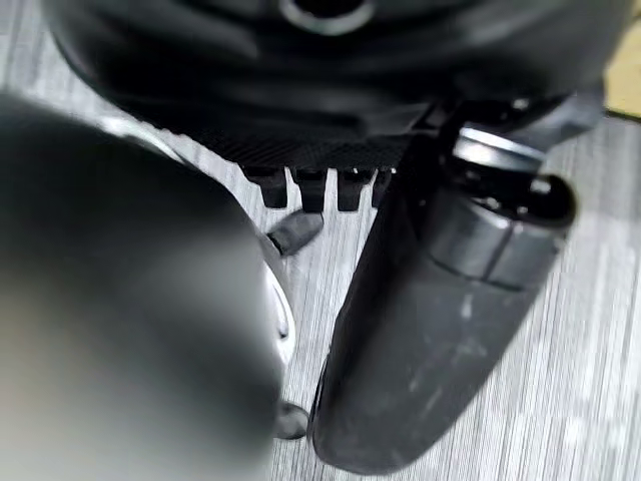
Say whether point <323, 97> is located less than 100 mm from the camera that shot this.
yes
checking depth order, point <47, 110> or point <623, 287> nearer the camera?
point <47, 110>
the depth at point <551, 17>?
approx. 37 mm
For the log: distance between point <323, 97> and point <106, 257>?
approx. 66 mm
